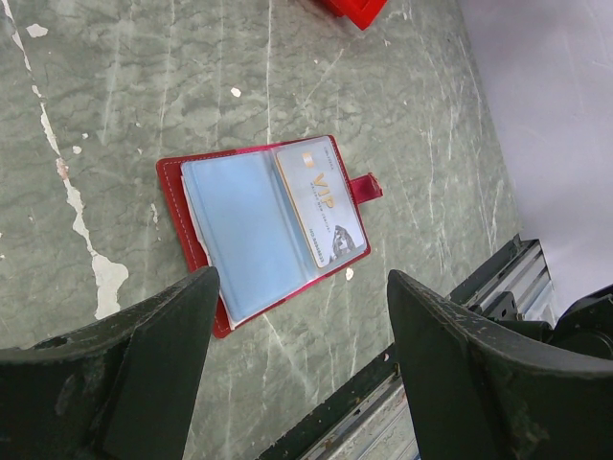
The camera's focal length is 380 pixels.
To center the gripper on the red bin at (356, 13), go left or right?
right

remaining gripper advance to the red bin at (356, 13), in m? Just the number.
0.270

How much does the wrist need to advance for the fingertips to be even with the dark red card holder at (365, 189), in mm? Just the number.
143

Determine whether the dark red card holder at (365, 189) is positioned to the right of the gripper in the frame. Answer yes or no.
yes

